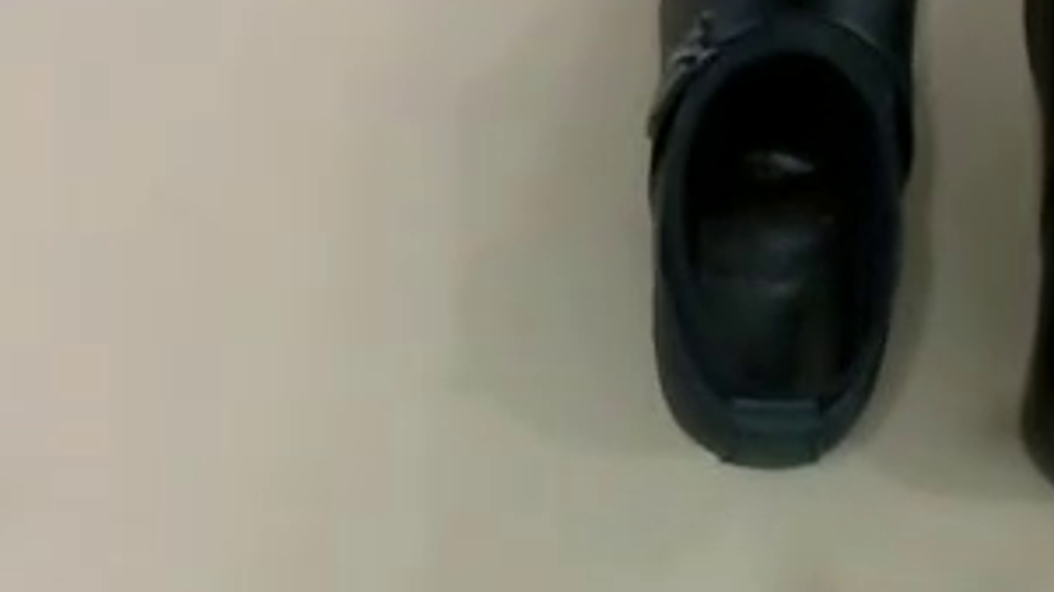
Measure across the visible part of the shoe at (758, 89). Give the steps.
Real size ≈ 7.4 cm
Edge pixels: (662, 85), (910, 96)
Apparent size = √((910 − 662)² + (96 − 85)²) = 248 px
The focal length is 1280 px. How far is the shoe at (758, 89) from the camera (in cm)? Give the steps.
Distance = focal length × real size / apparent size = 1280 × 7.4 / 248 = 38.2 cm
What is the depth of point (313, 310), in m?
0.448
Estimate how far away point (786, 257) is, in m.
0.419
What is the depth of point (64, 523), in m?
0.448
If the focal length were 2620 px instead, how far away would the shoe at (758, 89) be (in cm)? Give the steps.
Distance = focal length × real size / apparent size = 2620 × 7.4 / 248 = 78.2 cm
